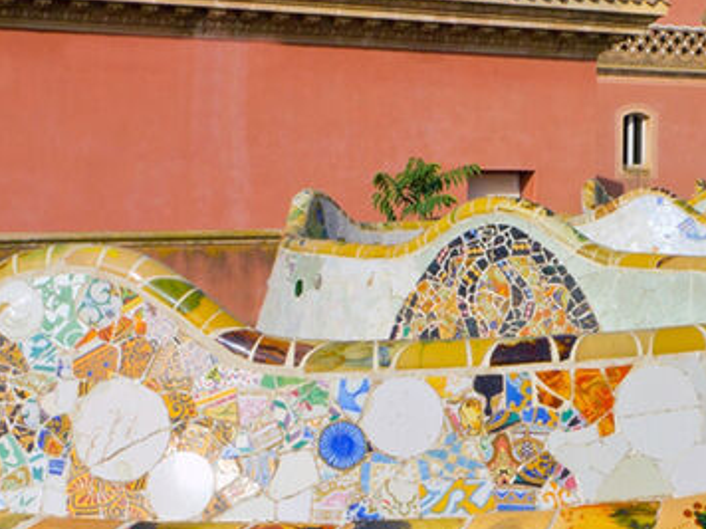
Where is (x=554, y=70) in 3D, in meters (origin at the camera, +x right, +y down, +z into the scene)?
(2.25, -2.17, 14.12)

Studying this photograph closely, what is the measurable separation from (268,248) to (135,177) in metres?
1.45

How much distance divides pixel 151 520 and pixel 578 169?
1190 centimetres

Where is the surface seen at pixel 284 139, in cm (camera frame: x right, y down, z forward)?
(-69, -127, 1308)

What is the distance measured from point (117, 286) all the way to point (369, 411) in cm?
70

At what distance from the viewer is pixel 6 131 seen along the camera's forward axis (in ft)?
39.3

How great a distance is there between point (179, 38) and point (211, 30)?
1.04 feet

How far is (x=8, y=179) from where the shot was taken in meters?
12.0

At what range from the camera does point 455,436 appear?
9.97ft

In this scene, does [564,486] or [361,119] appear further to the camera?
[361,119]

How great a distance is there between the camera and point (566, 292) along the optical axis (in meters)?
5.75

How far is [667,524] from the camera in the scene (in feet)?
9.92

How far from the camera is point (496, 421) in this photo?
3.04 meters

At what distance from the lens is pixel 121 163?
40.7 ft

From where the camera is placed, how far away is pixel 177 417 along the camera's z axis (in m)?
3.11

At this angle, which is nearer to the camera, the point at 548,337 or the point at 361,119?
the point at 548,337

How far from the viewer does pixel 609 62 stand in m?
19.2

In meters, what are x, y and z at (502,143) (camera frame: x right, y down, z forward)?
(1.66, -1.34, 14.07)

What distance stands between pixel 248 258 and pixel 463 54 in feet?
10.7

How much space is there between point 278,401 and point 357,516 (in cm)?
33

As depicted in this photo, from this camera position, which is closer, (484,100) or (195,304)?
(195,304)
